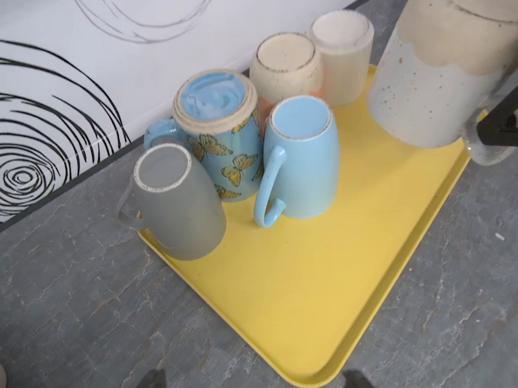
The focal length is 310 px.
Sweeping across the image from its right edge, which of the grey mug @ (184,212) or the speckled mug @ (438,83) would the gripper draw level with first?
The speckled mug.

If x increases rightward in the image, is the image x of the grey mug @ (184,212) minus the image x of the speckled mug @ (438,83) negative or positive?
Negative.

